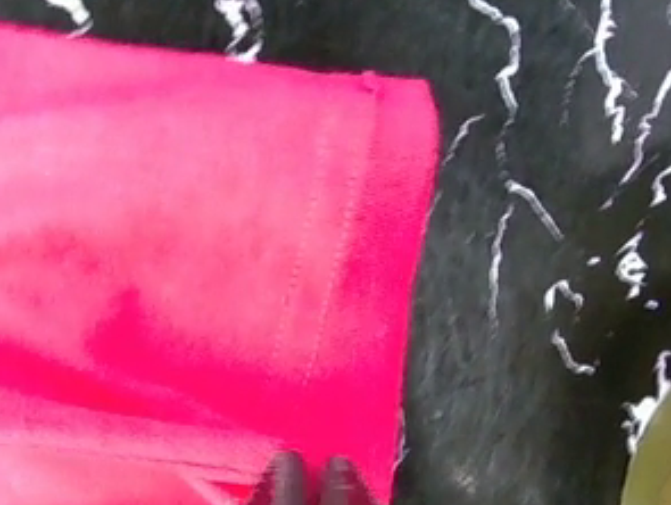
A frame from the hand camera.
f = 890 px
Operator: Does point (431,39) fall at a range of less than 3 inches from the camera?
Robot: no
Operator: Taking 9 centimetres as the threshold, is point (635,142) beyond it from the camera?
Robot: yes
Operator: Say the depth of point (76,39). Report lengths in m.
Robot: 0.18 metres
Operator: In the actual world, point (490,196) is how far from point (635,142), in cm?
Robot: 3 centimetres
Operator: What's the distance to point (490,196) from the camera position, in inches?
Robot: 8 inches
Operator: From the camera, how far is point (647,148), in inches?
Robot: 8 inches
